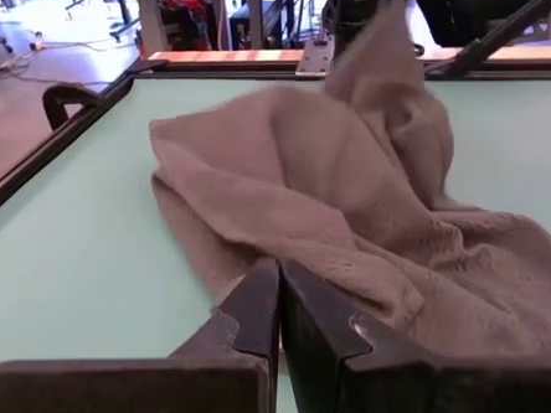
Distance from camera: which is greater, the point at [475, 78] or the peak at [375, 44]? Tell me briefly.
The point at [475, 78] is deeper.

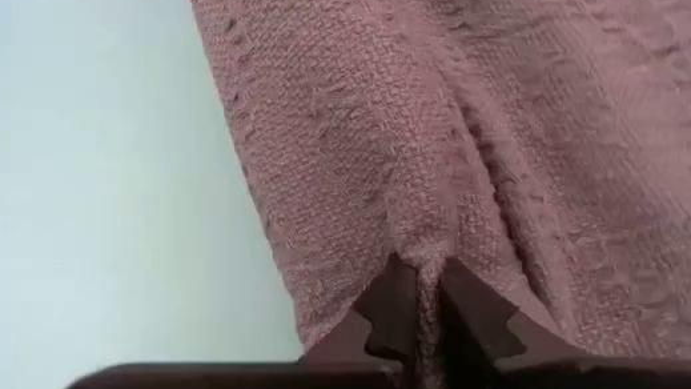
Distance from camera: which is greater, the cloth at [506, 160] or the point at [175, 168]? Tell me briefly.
The point at [175, 168] is deeper.

